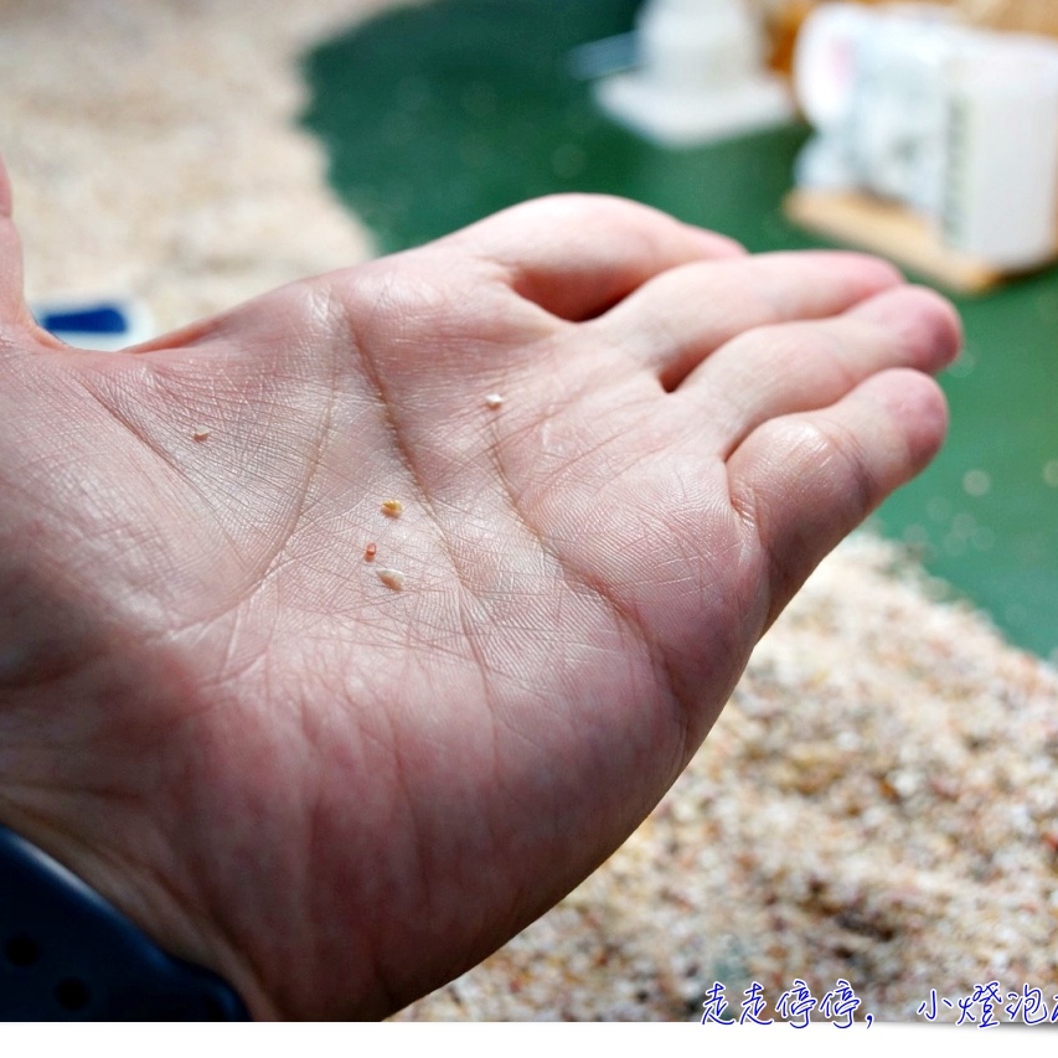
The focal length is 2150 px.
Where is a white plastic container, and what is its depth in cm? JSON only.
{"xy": [1007, 146], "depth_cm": 63.8}
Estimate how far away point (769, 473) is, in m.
0.39
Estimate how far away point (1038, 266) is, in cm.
65.4
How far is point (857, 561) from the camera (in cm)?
52.2
